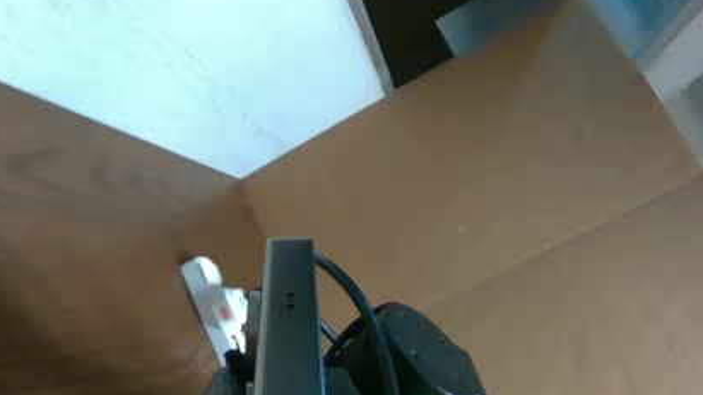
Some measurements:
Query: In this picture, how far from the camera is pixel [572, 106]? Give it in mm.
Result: Depth: 1064 millimetres.
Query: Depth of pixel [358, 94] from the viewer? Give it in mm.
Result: Roughly 1086 millimetres.
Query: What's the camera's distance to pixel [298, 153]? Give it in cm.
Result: Estimated at 117.9 centimetres.
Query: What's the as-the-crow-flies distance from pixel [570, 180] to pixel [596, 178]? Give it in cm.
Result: About 4.2 centimetres apart.
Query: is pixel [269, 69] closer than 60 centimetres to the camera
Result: no
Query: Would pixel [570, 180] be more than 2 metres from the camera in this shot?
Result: no
